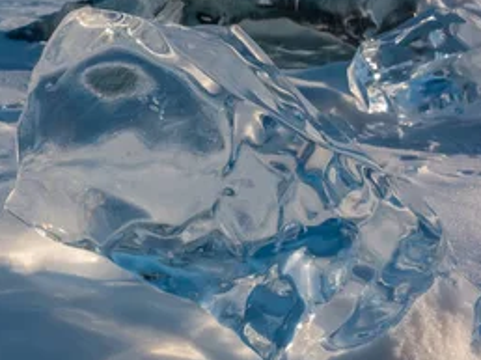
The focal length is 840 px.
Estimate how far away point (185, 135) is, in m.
0.851
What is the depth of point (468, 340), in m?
0.790
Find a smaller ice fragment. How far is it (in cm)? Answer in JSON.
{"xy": [446, 69], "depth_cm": 196.7}
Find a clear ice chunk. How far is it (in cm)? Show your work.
Pixel: (217, 183)
Edge pixels: (34, 71), (411, 303)
Span in the image = √((411 - 34)² + (303 - 71)²) = 443 px
True span ≈ 45.1 cm
Distance from the camera = focal length · true span / span in the image = 840 · 45.1 / 443 = 85.5 cm
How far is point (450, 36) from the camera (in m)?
2.042
